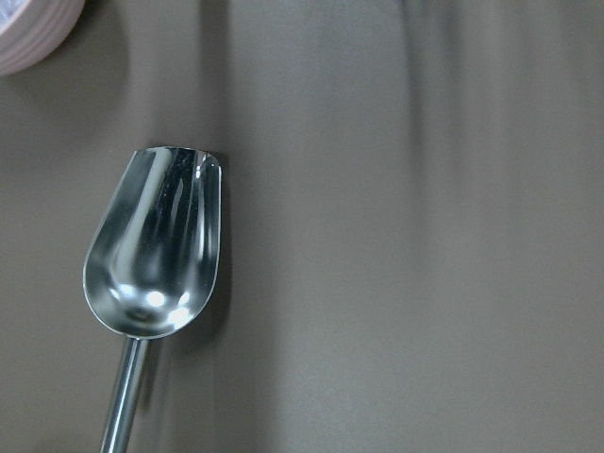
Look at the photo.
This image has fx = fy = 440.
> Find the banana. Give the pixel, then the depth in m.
Can't see any banana.
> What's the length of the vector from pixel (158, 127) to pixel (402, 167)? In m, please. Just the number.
0.174
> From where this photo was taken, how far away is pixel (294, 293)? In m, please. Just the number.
0.303
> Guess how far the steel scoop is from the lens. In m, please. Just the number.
0.276
